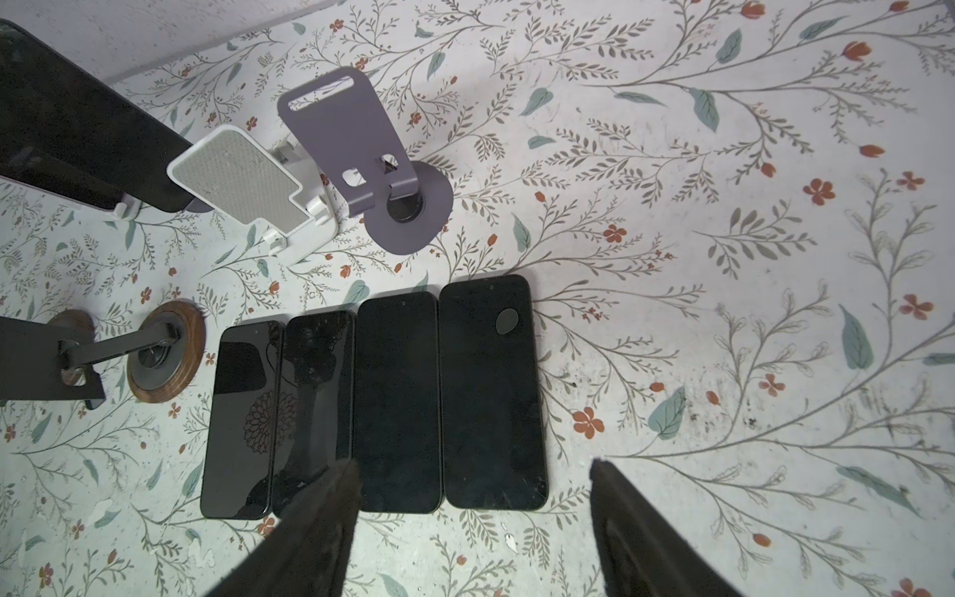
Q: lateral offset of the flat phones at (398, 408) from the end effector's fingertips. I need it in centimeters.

5.4 to the left

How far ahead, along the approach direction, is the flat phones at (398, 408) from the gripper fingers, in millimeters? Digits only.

124

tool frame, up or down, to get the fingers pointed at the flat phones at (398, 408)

down

